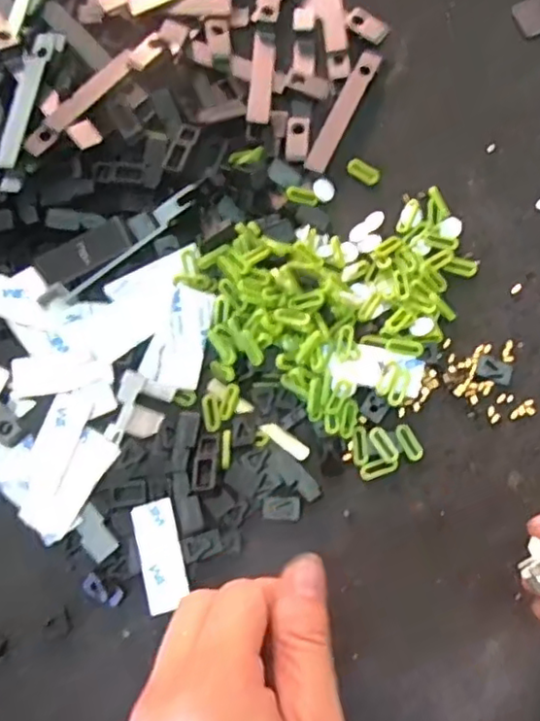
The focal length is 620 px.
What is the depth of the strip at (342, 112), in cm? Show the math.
Endpoints: (374, 52), (311, 171)
Real span ≈ 7.8 cm
Span in pixels = sqrt((374 - 311)^2 + (171 - 52)^2) = 135 px
Depth = focal length * real span / span in pixels = 620 * 7.8 / 135 = 35.8 cm
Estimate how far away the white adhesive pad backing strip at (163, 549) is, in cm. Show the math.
Endpoints: (149, 502), (172, 611)
Real span ≈ 5.4 cm
Span in pixels = sqrt((172 - 149)^2 + (611 - 502)^2) = 111 px
Depth = focal length * real span / span in pixels = 620 * 5.4 / 111 = 30.2 cm
